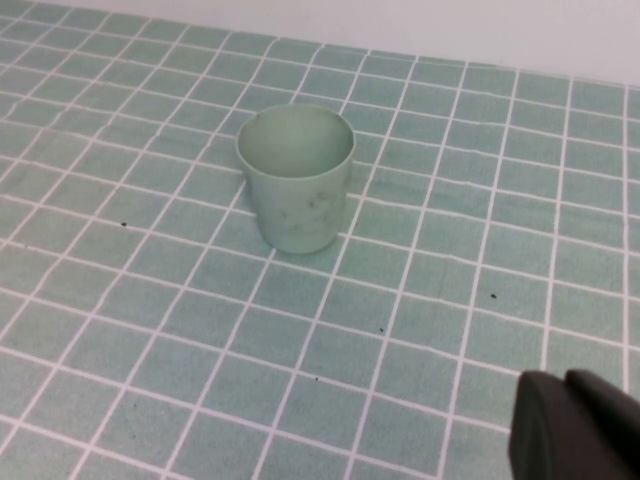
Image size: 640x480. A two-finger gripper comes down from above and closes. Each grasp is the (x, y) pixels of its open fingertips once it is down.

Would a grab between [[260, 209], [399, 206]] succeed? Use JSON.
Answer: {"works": false, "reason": "finger_hits_object"}

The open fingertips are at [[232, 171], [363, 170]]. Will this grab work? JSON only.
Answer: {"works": true}

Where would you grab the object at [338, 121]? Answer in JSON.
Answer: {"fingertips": [[232, 178], [363, 171]]}

